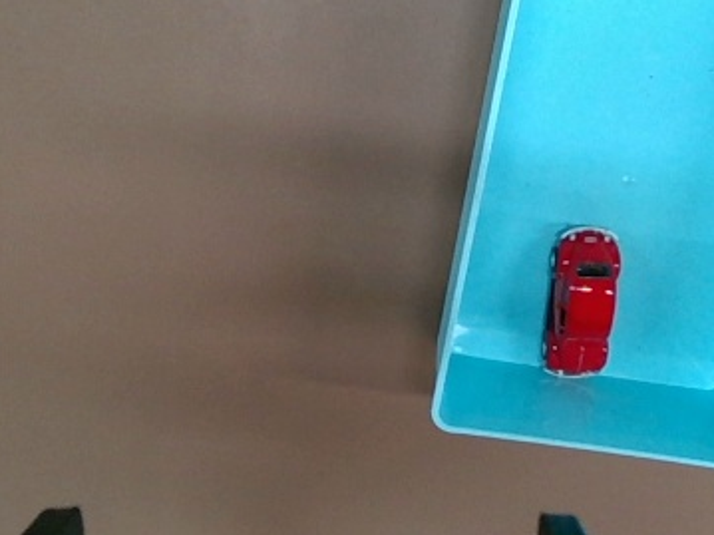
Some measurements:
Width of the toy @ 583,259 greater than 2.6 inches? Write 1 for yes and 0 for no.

0

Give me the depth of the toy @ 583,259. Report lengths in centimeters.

53.6 centimeters

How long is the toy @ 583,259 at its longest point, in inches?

4.3 inches

